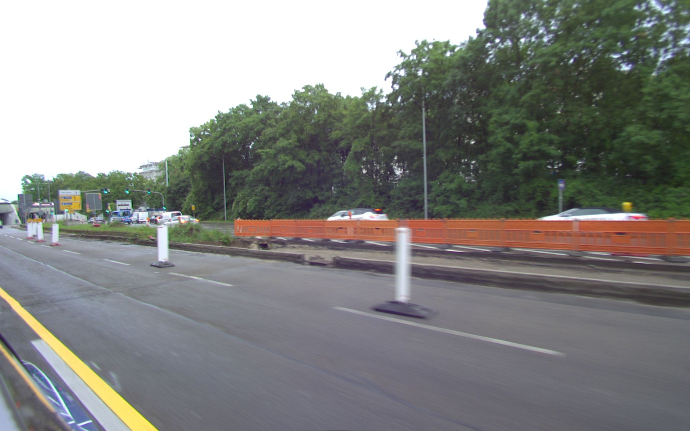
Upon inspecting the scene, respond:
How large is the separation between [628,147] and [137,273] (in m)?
26.2

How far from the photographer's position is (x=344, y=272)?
419 inches

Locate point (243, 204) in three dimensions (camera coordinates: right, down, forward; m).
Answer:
(-13.15, -1.30, 48.78)

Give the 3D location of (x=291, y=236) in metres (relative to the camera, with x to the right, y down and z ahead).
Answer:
(-2.65, 1.18, 19.81)

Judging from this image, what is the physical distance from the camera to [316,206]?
42.9 meters

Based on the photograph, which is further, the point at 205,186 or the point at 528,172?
the point at 205,186

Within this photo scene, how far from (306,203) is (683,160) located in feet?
113

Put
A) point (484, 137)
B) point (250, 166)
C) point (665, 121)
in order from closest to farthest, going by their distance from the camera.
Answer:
point (665, 121) < point (484, 137) < point (250, 166)

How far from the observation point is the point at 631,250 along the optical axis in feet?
33.0

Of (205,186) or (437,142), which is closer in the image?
(437,142)

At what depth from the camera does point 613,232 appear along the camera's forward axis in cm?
1032

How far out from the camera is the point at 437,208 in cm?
2984

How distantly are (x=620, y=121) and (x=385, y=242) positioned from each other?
16.9 m

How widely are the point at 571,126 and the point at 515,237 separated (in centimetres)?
1361

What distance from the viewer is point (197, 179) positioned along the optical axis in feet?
223

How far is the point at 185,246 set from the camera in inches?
708

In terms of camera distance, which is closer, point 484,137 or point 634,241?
point 634,241

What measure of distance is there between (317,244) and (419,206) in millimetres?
15314

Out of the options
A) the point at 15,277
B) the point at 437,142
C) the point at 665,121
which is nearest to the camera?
the point at 15,277

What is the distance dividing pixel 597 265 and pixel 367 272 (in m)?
6.19

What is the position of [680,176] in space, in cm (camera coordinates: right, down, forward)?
(1847, -199, 1946)

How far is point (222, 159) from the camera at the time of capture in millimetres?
55912

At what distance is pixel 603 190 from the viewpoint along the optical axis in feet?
70.5
